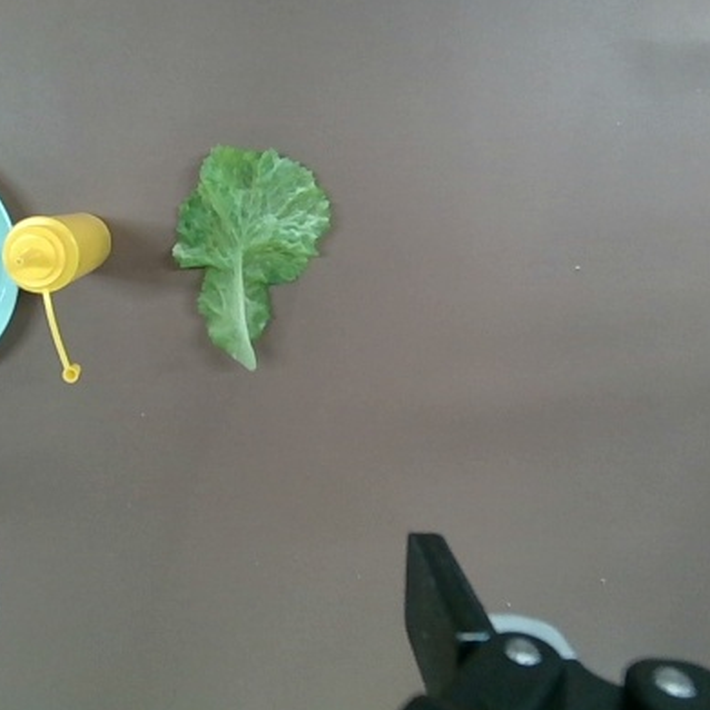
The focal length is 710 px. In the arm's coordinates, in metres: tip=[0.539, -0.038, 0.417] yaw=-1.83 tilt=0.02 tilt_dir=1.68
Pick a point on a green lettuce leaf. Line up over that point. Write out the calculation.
Green lettuce leaf: at (255, 218)
Where the gripper would land: (244, 308)
Gap right in the image: about 0.009 m
Gap up in the image: about 0.070 m
Image right, in the arm's axes = (cos(yaw), sin(yaw)) = (cos(-1.83), sin(-1.83)) = (-0.256, -0.967)
Image up, in the arm's axes = (-sin(yaw), cos(yaw)) = (0.967, -0.256)
Move = gap right * image right + gap up * image up = 0.009 * (-0.256, -0.967) + 0.070 * (0.967, -0.256) = (0.065, -0.027) m
New position = tip + move = (0.539, -0.038) + (0.065, -0.027) = (0.604, -0.065) m
Length of the move = sqrt(0.065^2 + (-0.027)^2) = 0.070 m
Lined up already (within 0.02 m)? 0.070 >= 0.02, so no
